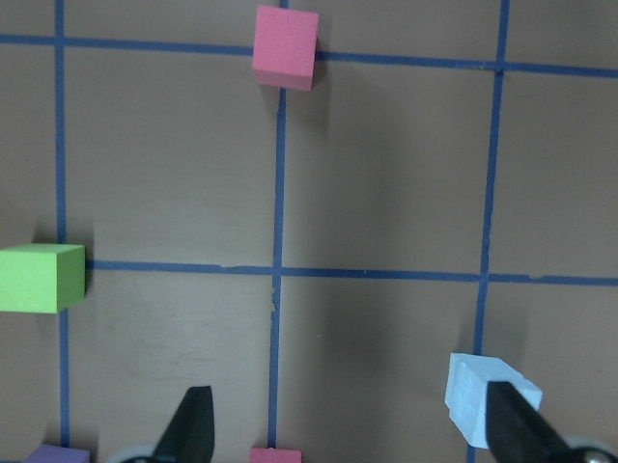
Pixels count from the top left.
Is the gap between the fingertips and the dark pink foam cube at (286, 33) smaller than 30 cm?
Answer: No.
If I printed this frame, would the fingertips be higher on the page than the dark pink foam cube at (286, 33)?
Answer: No.
